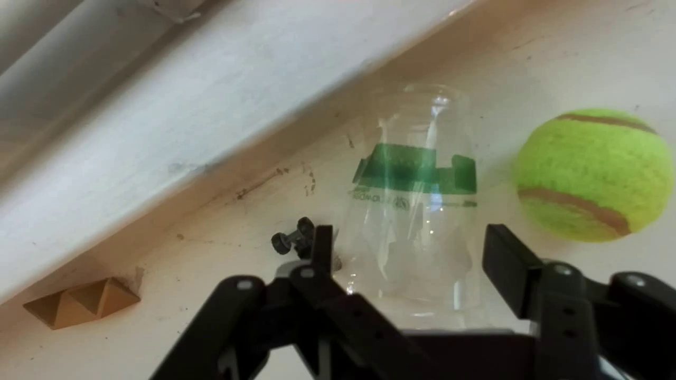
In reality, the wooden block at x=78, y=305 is 2 centimeters wide.
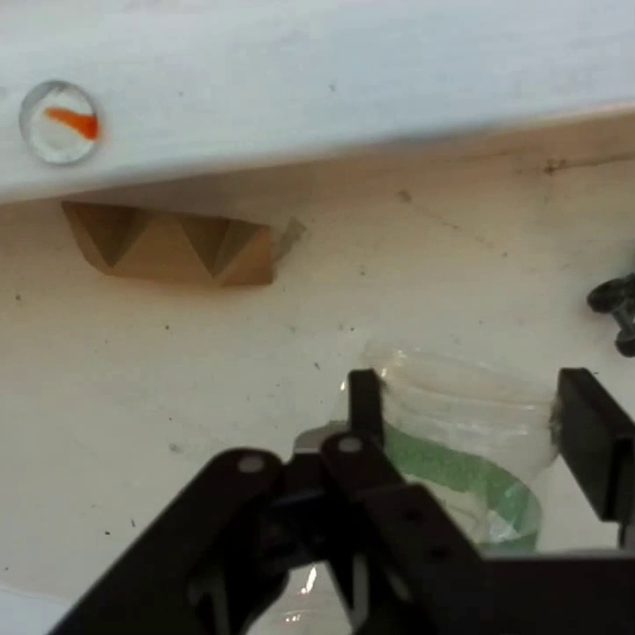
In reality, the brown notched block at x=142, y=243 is 2 centimeters wide.
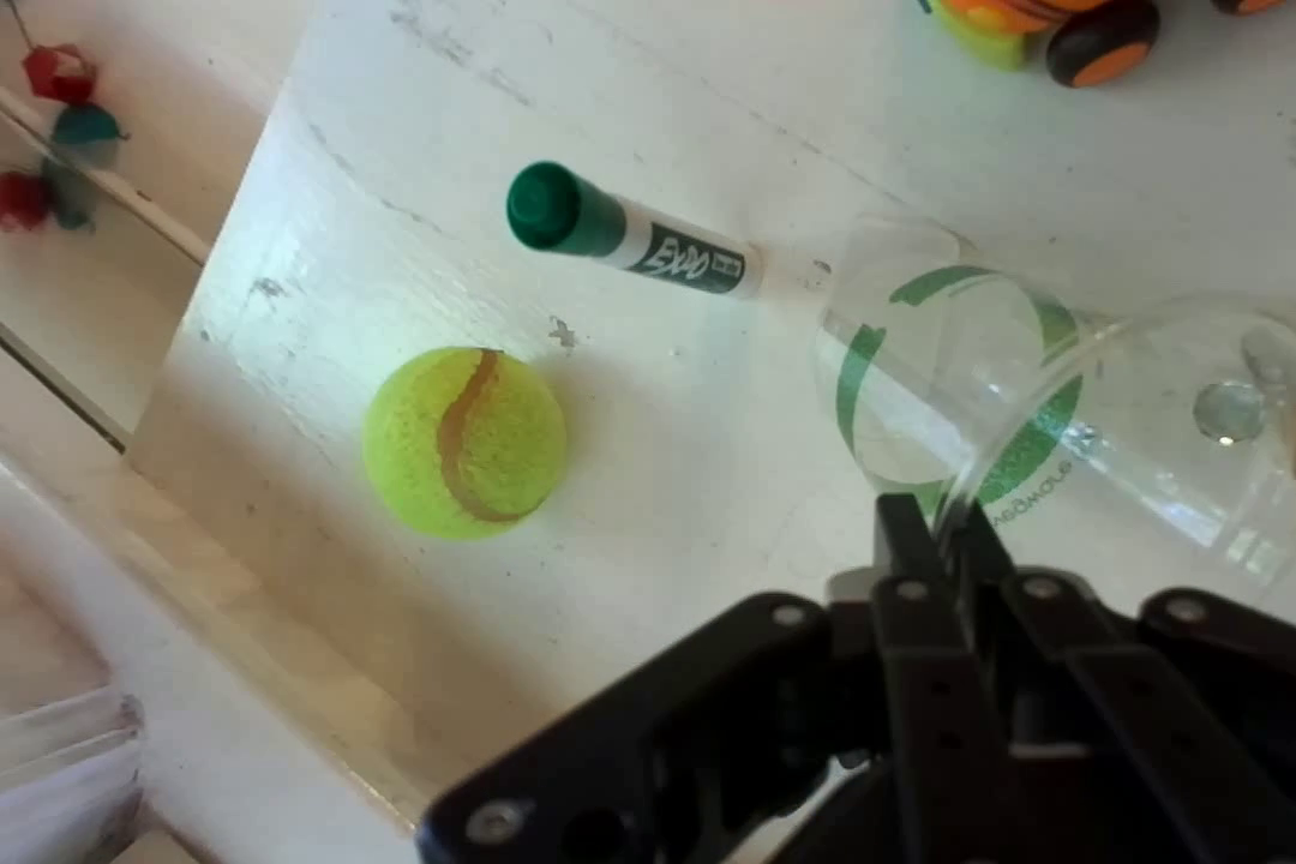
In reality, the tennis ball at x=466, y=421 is 6 centimeters wide.
